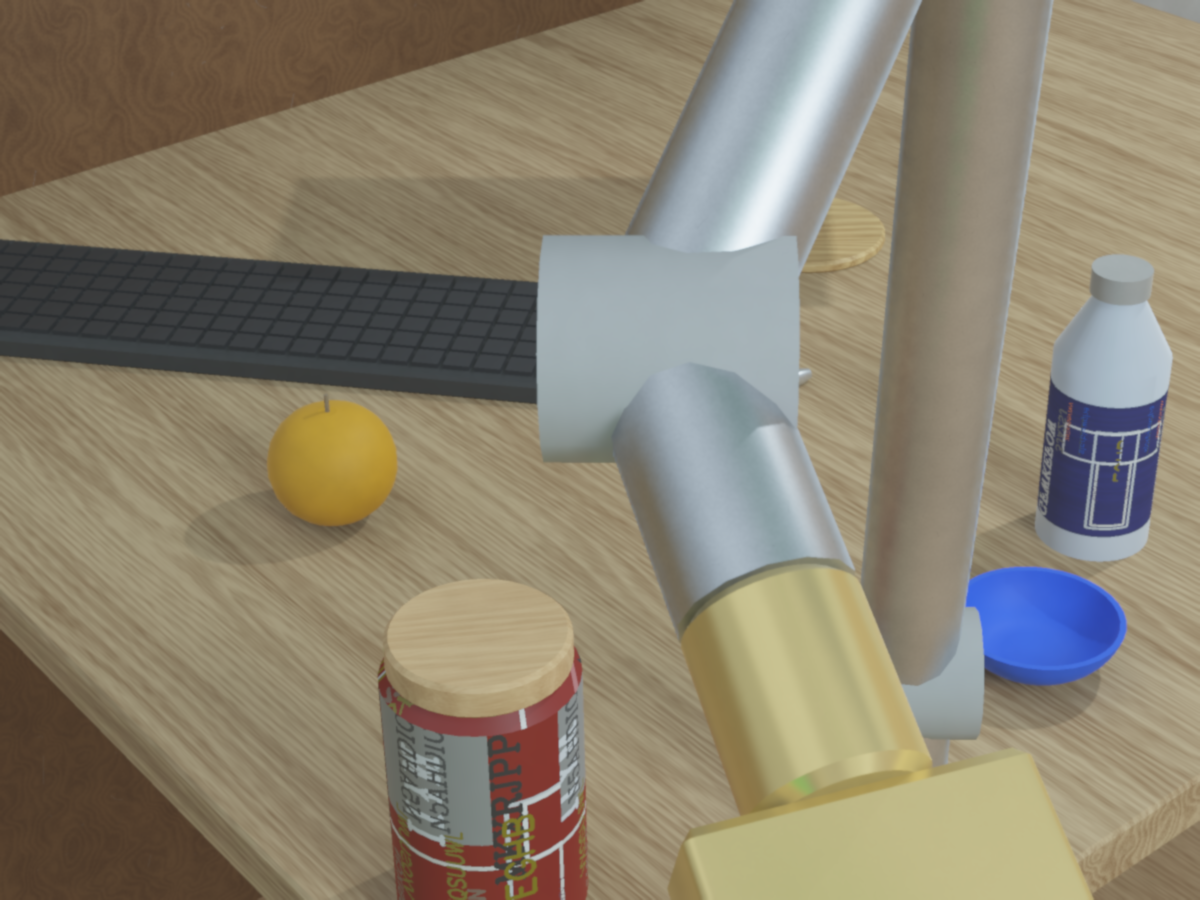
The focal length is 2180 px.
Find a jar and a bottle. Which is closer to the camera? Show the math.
Jar: pixel (484, 745), depth ≈ 83.3 cm
Bottle: pixel (1104, 418), depth ≈ 108.7 cm
Compare the depths: 83.3 < 108.7
Closer: jar
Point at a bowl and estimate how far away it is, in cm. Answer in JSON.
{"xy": [1045, 624], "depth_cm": 107.8}
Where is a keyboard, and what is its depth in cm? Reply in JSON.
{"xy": [270, 320], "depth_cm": 133.7}
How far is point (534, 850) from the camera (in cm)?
86.8
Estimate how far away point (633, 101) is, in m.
1.664
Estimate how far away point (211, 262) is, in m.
1.406
